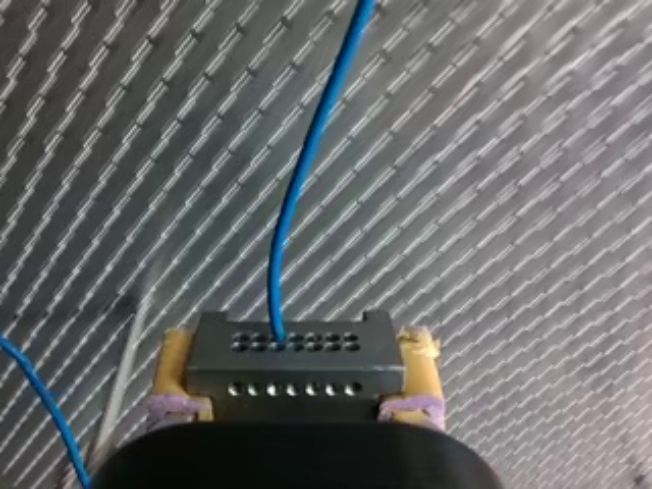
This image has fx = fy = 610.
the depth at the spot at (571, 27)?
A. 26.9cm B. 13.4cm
A.
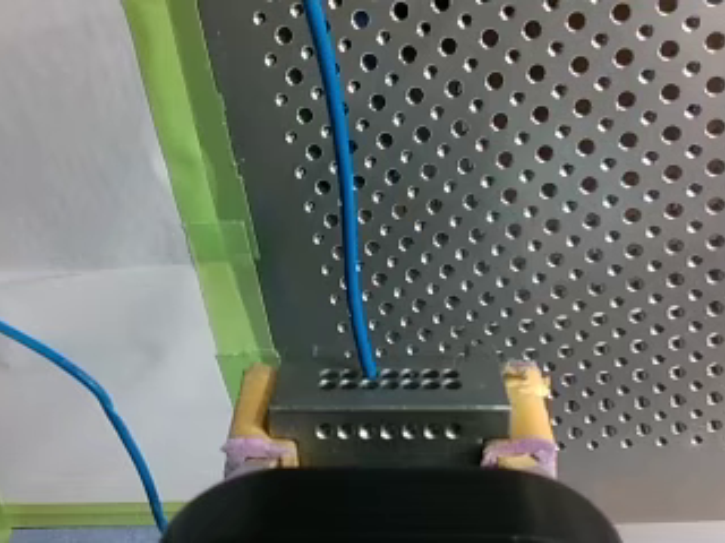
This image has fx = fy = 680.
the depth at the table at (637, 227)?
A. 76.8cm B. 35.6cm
B.
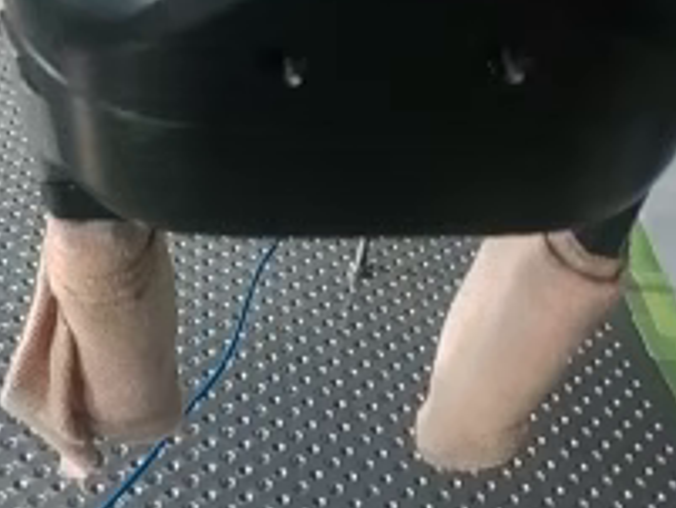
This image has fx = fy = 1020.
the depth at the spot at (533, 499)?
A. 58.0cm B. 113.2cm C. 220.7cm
A.
